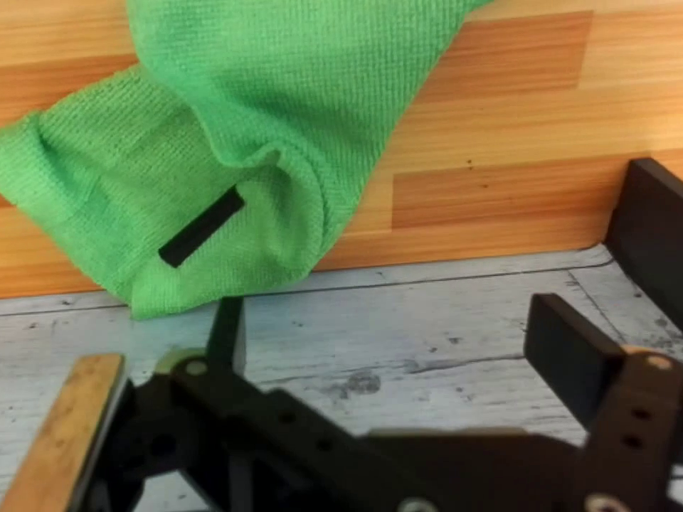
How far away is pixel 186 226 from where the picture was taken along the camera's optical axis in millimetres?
224

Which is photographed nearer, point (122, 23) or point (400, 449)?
point (400, 449)

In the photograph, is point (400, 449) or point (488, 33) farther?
point (488, 33)

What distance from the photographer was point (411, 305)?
9.74 inches

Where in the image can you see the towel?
(272, 93)

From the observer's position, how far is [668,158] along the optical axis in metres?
0.247

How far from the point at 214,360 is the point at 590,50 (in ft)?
0.637

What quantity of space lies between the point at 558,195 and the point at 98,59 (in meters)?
0.209

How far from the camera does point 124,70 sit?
198 millimetres

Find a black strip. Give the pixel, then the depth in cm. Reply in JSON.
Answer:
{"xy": [200, 225], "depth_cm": 22.0}

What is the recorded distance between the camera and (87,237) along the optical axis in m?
0.219

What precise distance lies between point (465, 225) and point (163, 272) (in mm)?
145

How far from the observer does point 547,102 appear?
226mm

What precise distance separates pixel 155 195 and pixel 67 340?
81 mm

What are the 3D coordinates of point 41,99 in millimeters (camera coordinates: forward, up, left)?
(203, 63, 121)

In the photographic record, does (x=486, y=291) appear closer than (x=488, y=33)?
No

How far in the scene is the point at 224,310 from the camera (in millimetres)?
142

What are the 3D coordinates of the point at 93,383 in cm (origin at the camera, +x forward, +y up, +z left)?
(10.1, -2.6, 5.0)

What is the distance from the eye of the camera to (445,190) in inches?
9.72
